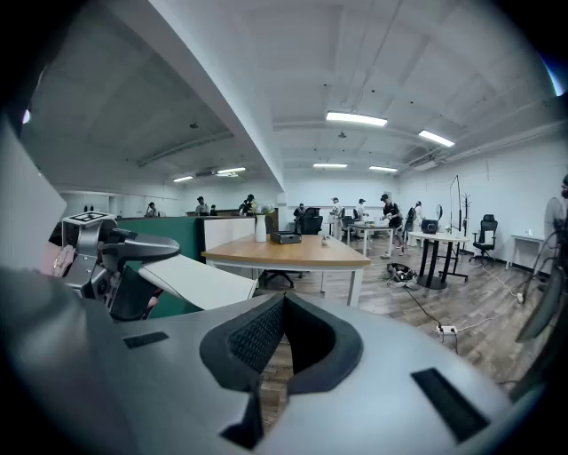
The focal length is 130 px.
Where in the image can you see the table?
[285,252]

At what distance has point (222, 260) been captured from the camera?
116.5 cm
